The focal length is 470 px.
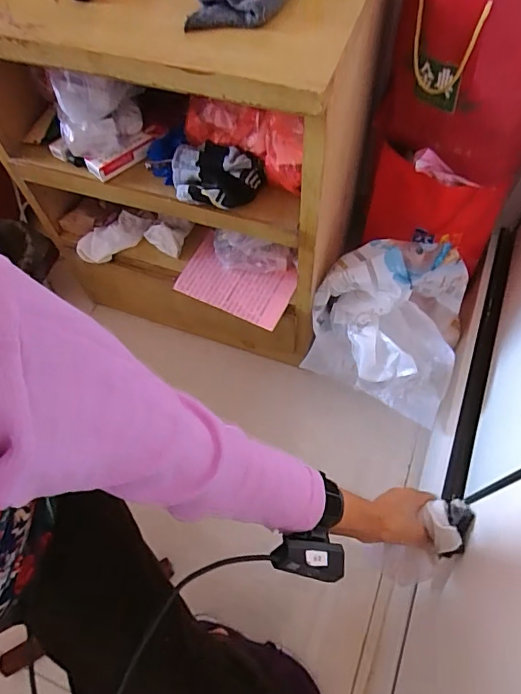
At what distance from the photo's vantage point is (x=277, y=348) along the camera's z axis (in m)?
1.007

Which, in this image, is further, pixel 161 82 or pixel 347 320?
pixel 347 320

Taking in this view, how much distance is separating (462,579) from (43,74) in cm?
104.6

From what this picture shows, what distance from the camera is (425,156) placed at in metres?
0.767

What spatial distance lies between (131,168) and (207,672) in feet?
2.182

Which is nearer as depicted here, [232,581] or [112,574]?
[112,574]

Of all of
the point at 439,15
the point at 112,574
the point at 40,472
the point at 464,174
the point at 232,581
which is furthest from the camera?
the point at 232,581

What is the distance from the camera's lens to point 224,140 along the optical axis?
27.09 inches

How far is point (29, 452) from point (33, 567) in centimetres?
32.1

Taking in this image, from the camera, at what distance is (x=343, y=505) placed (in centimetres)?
48.0

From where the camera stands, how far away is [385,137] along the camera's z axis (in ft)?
2.680

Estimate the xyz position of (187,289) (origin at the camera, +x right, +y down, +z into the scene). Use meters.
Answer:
(-0.134, -0.107, 0.862)

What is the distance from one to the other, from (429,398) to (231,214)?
18.60 inches

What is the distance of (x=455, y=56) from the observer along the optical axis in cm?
59.5

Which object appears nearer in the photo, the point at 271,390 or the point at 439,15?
the point at 439,15

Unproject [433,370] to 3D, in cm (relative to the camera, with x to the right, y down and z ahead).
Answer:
(30.3, 4.0, 82.5)

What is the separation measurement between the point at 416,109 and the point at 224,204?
326 millimetres

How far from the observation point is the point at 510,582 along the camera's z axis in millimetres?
722

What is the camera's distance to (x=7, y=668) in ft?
2.602

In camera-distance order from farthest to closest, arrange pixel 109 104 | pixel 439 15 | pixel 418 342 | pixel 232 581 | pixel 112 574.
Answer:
pixel 232 581 → pixel 418 342 → pixel 109 104 → pixel 439 15 → pixel 112 574

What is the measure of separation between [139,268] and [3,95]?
0.343 meters

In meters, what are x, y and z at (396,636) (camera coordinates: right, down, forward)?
(0.227, 0.480, 0.786)

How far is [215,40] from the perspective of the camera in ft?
1.682
